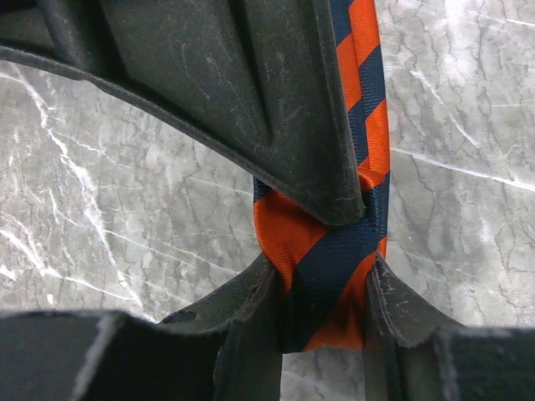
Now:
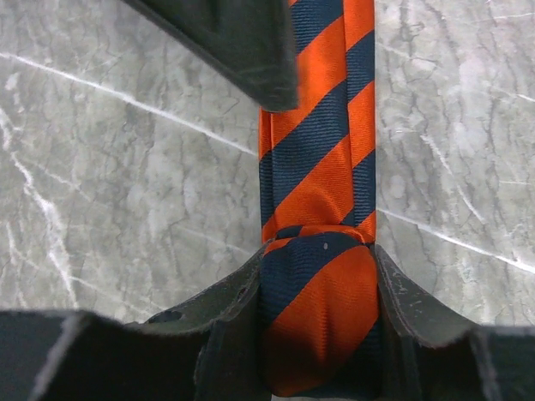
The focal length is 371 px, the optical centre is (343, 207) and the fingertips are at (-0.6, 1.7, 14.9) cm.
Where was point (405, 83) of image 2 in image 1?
[392, 24]
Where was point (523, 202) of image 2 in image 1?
[517, 123]
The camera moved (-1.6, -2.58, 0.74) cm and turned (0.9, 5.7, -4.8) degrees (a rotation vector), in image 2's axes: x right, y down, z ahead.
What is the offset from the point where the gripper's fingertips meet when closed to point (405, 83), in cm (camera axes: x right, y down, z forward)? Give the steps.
Same point in image 1: (392, 24)
Lens distortion: small
Corrected for the turn = (392, 24) rotated by (-0.9, -5.7, 4.8) degrees = (369, 36)
Shift in y = 36 - 83 = -47 px
Pixels from centre = 36 - 207 = -171 px
Depth = (focal length * move down - pixels from centre * move ahead) / shift = (371 * (-2.58) - (-171) * 0.74) / (-47) = (-957.18 - (-126.54)) / (-47) = -830.64 / (-47) = 17.7 cm
Right of the camera = (x - centre x) * depth / focal length = (405 - 343) * 17.7 / 371 = 3.0 cm
Down from the camera = (y - centre y) * depth / focal length = (83 - 207) * 17.7 / 371 = -5.9 cm
Offset = (right, down, depth) - fingertips = (3.0, -5.9, 17.7) - (-0.6, 1.7, 14.9) = (3.6, -7.6, 2.8) cm
Between the fingers? no
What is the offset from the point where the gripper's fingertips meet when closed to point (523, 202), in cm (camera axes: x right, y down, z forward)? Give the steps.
Same point in image 1: (517, 123)
Lens distortion: small
Corrected for the turn = (517, 123) rotated by (-0.9, -5.7, 4.8) degrees = (479, 145)
Shift in y = 145 - 202 = -57 px
Pixels from centre = 145 - 207 = -62 px
Depth = (focal length * move down - pixels from centre * move ahead) / shift = (371 * (-2.58) - (-62) * 0.74) / (-57) = (-957.18 - (-45.88)) / (-57) = -911.3 / (-57) = 16.0 cm
Right of the camera = (x - centre x) * depth / focal length = (523 - 343) * 16.0 / 371 = 7.8 cm
Down from the camera = (y - centre y) * depth / focal length = (202 - 207) * 16.0 / 371 = -0.2 cm
Offset = (right, down, depth) - fingertips = (7.8, -0.2, 16.0) - (-0.6, 1.7, 14.9) = (8.4, -1.9, 1.1) cm
Between the fingers? no
